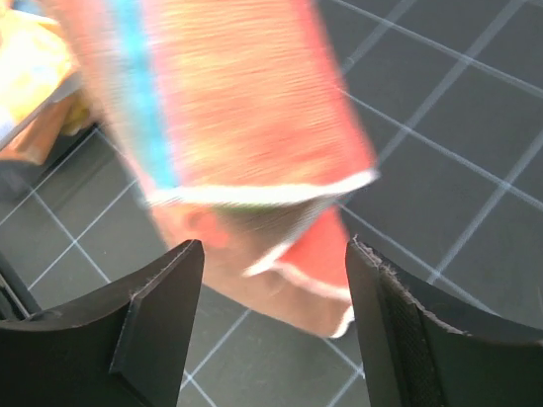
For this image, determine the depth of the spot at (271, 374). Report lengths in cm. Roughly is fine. 34 cm or so.
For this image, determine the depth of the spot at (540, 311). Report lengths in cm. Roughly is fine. 31 cm or so.
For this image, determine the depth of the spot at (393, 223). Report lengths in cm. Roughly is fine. 36 cm or so.
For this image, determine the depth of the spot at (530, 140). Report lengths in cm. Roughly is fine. 36 cm or so.
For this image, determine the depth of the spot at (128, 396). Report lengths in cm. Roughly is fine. 8 cm or so.
